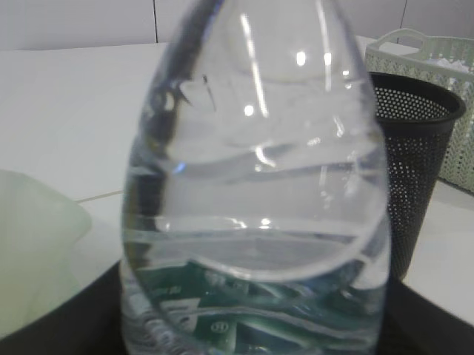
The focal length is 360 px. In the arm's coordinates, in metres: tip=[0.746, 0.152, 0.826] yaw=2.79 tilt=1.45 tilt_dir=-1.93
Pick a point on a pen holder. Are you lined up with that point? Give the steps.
Pen holder: at (418, 148)
Going straight down, the gripper lands: below the image
Error right in the image ≈ 0.081 m
Error up in the image ≈ 0.063 m
Image right, in the arm's axes = (cos(yaw), sin(yaw)) = (cos(2.79), sin(2.79)) = (-0.939, 0.344)
Image up, in the arm's axes = (-sin(yaw), cos(yaw)) = (-0.344, -0.939)
Move = error right · image right + error up · image up = 0.081 · (-0.939, 0.344) + 0.063 · (-0.344, -0.939) = (-0.098, -0.031) m
Target = tip + move = (0.746, 0.152) + (-0.098, -0.031) = (0.648, 0.121) m
Length of the move = √((-0.098)² + (-0.031)²) = 0.103 m
Lined up (within 0.02 m)? 0.103 ≥ 0.02, so no
